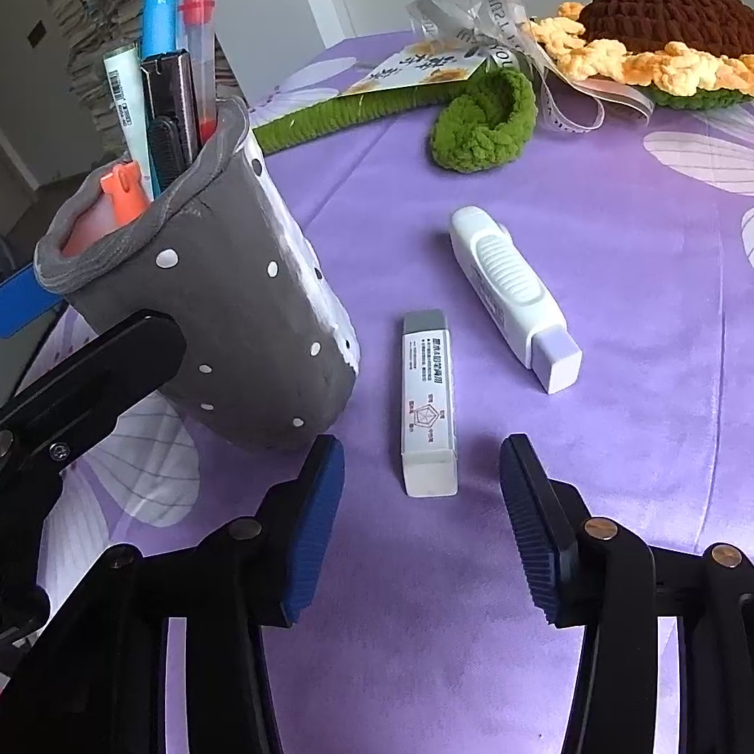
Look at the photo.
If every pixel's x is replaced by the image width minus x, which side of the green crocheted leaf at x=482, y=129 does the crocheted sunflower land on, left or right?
left
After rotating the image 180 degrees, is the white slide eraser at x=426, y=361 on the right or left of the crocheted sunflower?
right
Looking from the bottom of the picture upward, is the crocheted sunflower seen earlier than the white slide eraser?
no
